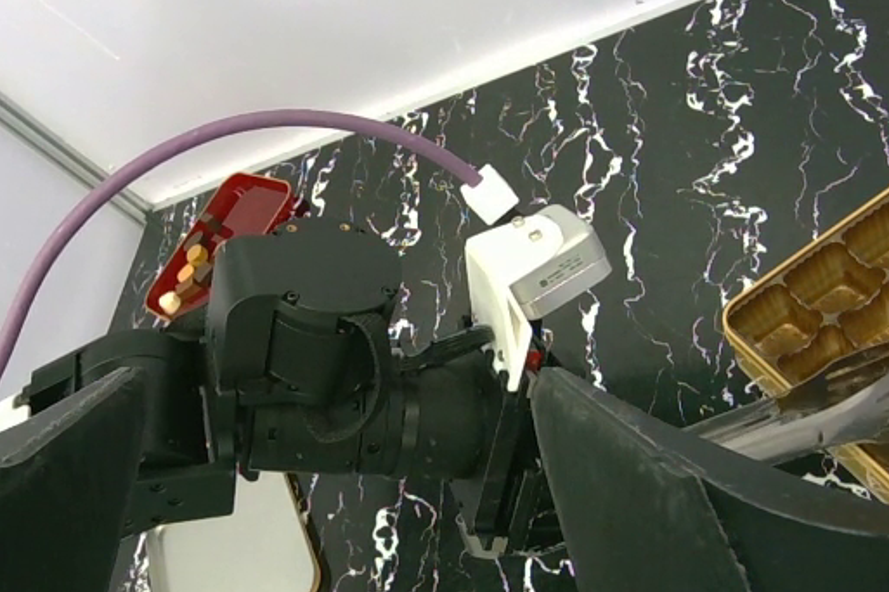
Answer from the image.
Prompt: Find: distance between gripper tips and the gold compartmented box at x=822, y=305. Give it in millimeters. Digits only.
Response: 432

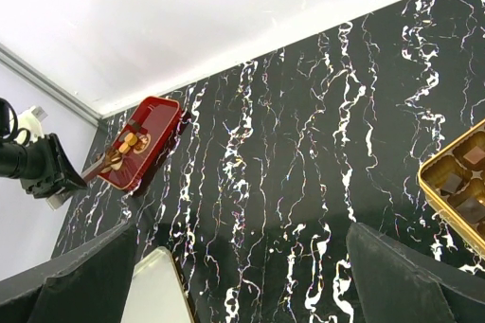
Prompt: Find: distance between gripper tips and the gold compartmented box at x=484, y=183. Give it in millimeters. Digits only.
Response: 381

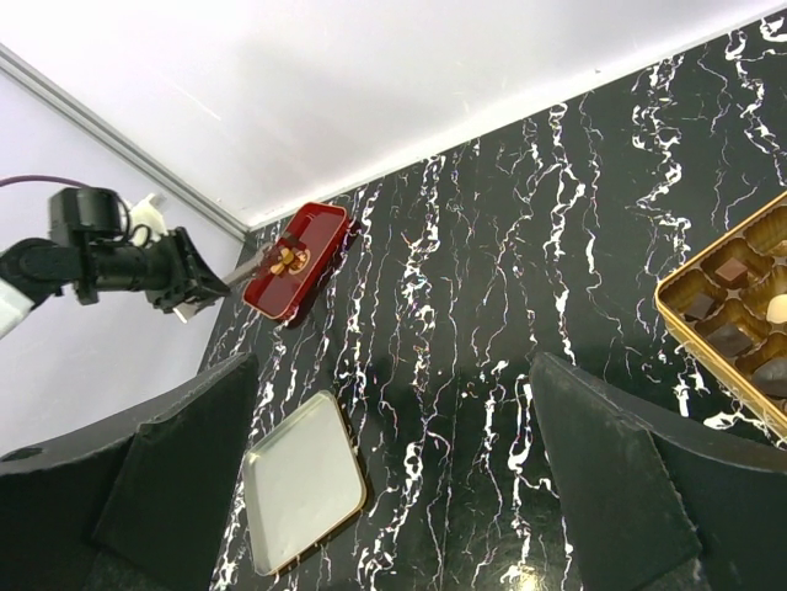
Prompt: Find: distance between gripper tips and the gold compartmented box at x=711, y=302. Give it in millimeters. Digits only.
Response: 397

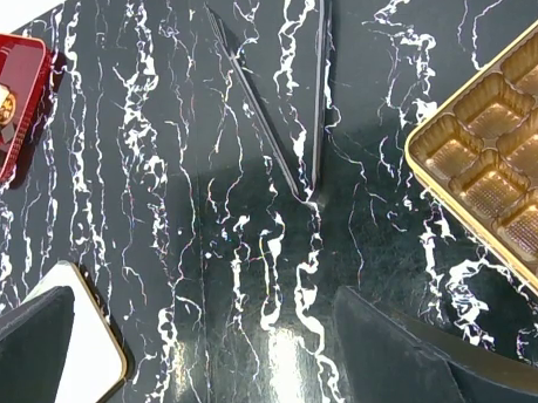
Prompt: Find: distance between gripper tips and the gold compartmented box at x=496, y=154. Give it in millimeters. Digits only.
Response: 313

